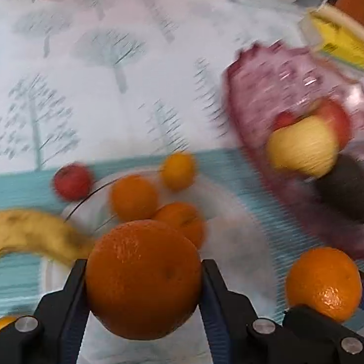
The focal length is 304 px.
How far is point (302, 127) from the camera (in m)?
0.25
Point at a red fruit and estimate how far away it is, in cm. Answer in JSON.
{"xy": [72, 180], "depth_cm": 23.7}
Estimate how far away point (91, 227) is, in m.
0.25
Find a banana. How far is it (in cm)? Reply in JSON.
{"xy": [9, 235], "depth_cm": 20.9}
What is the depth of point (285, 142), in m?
0.26
